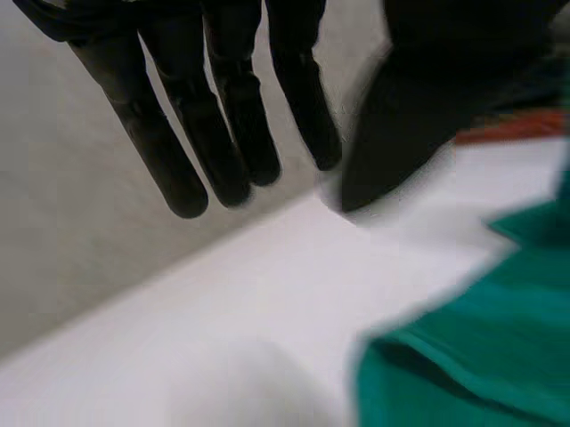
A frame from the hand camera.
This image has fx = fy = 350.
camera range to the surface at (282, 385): 27 cm
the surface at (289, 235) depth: 57 cm
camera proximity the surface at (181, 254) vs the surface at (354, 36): the surface at (181, 254)
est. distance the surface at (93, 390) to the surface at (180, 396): 12 cm
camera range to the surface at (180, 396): 30 cm
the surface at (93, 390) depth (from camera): 36 cm
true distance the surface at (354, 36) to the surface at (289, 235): 54 cm
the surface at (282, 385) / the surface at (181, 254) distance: 45 cm
